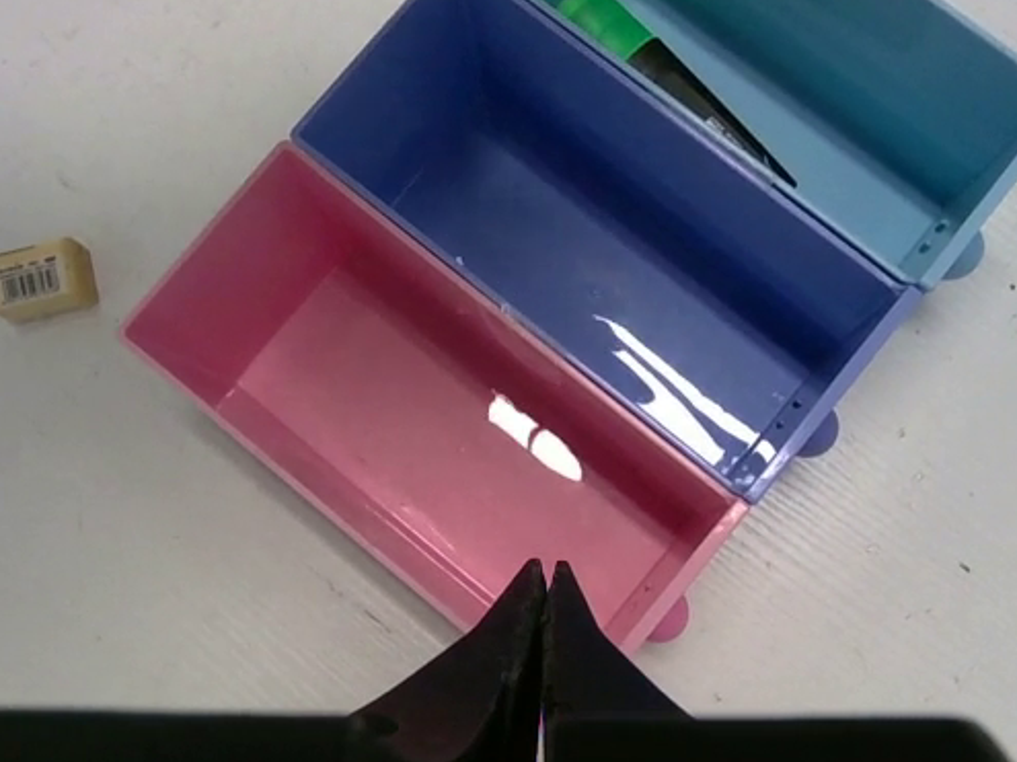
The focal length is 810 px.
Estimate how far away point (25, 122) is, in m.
0.304
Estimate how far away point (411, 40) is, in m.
0.240
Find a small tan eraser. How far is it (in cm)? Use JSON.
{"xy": [33, 282], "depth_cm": 28.5}
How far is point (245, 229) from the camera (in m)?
0.236
